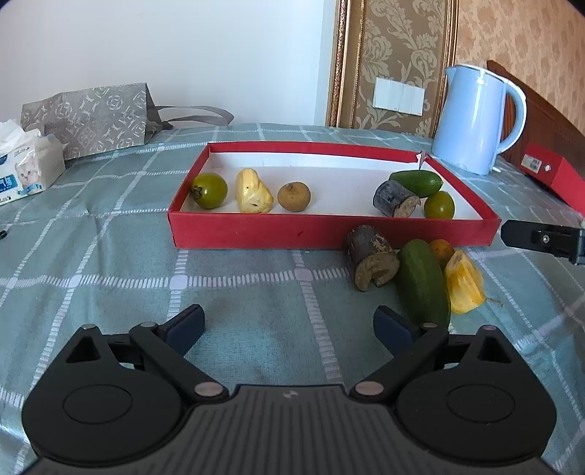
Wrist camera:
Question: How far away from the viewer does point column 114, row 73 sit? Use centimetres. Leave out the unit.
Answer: 53.5

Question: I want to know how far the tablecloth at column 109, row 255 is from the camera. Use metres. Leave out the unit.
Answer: 0.191

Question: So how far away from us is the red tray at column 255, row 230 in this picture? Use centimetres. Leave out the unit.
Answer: 19.9

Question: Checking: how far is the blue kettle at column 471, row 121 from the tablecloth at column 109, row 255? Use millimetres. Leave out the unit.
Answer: 638

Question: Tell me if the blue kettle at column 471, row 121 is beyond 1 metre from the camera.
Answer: no

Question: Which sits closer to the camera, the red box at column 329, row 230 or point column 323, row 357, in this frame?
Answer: point column 323, row 357

